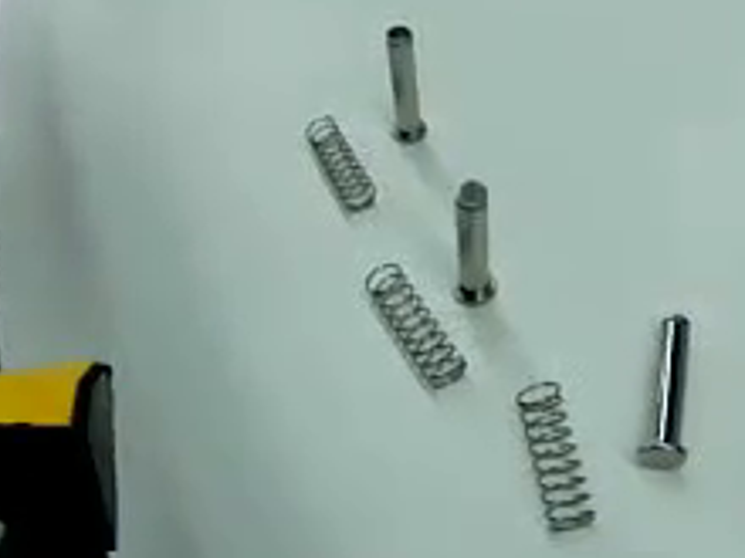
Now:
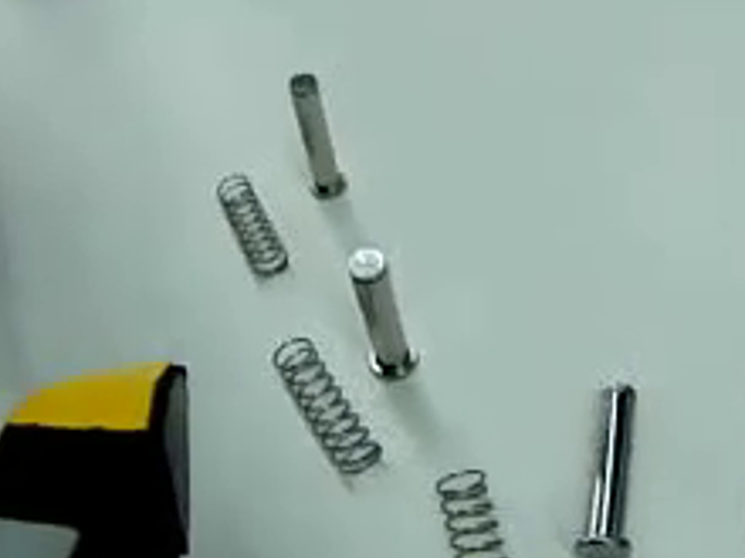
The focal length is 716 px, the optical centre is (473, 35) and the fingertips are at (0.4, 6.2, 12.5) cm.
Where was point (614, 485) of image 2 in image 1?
[671, 400]
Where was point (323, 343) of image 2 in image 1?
[411, 269]
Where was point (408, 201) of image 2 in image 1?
[485, 148]
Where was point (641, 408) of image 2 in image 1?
[694, 336]
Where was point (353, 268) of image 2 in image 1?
[459, 198]
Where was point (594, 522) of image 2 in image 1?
[654, 431]
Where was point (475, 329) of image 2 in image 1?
[549, 263]
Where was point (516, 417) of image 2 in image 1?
[584, 342]
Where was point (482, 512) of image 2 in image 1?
[557, 421]
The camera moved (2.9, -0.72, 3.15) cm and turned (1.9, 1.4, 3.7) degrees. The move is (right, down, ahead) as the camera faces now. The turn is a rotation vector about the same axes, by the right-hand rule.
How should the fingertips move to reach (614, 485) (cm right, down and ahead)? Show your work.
In image 1: (671, 400)
Lens distortion: too large to triangulate
Depth ≈ 18.2 cm
Right of the camera ≈ 4.2 cm
Down from the camera ≈ 13.6 cm
Offset = (right, down, depth) − fingertips = (4.2, 13.6, 18.2) − (0.4, 6.2, 12.5) = (3.8, 7.4, 5.7) cm
If I closed now, would that point be between the fingertips? no
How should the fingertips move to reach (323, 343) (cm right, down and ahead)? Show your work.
In image 1: (411, 269)
Lens distortion: too large to triangulate
Depth ≈ 24.0 cm
Right of the camera ≈ -5.5 cm
Down from the camera ≈ 11.3 cm
Offset = (right, down, depth) − fingertips = (-5.5, 11.3, 24.0) − (0.4, 6.2, 12.5) = (-5.9, 5.1, 11.5) cm
If I closed now, would that point be between the fingertips? no
